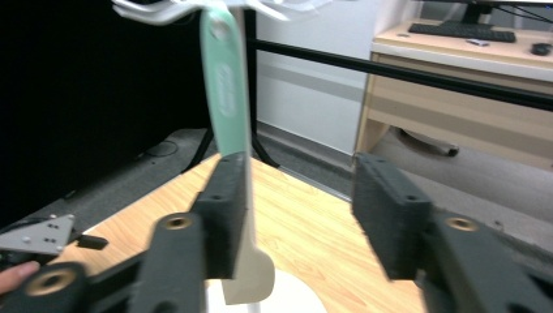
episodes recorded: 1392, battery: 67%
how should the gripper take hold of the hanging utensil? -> close the jaws gently around its narrow shaft and keep it upright so it doesn't swing.
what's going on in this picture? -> a black two-jaw gripper is open around a green and white spatula hanging upright over a light wooden table, with a desk and keyboard in the background.
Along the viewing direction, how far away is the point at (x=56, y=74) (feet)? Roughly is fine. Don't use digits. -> four feet
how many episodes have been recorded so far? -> 1392 episodes have been recorded so far.
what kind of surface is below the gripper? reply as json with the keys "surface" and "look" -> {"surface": "table", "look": "light wood grain"}
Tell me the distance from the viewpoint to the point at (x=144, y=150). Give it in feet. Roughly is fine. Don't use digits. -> five feet
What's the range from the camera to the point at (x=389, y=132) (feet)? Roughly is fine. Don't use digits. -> seven feet
